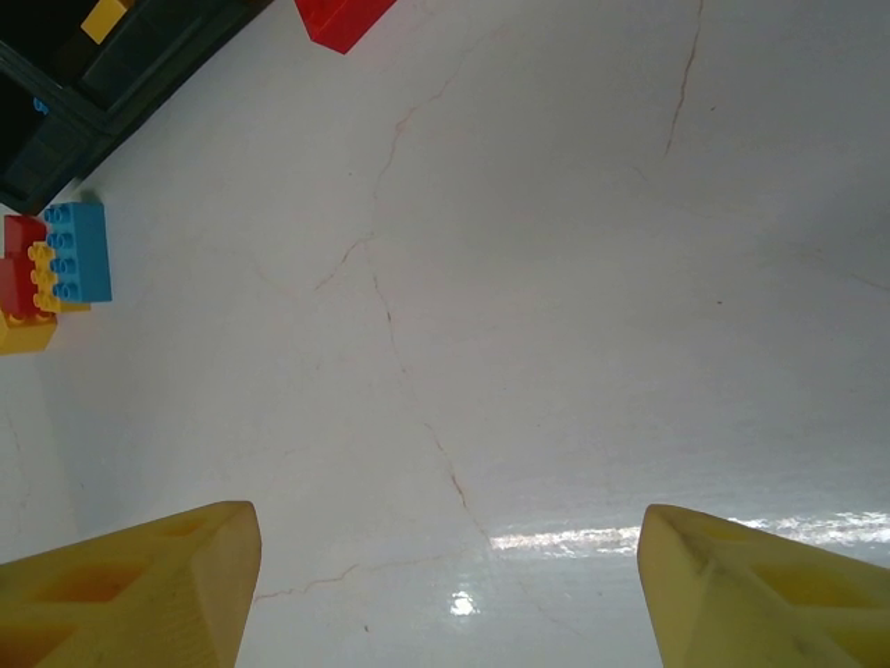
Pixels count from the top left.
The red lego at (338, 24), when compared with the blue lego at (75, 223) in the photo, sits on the right.
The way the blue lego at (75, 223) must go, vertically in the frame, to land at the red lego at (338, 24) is up.
